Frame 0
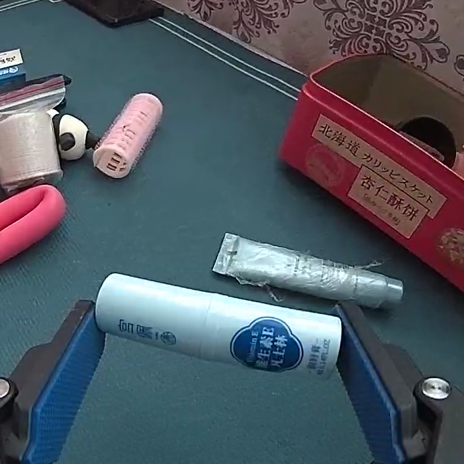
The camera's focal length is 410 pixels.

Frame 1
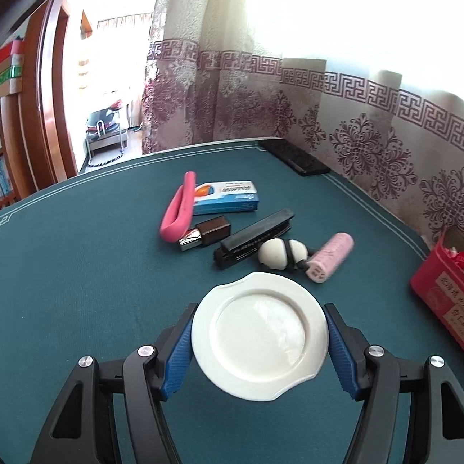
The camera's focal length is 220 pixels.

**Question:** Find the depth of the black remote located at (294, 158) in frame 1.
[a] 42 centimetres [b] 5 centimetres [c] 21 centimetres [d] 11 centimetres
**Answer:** [a]

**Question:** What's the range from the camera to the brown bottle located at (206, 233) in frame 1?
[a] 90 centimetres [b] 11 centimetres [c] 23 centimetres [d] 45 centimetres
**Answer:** [c]

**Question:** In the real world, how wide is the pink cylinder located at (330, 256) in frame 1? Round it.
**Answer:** 3 centimetres

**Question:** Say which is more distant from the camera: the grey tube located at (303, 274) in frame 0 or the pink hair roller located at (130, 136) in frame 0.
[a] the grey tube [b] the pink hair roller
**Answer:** [b]

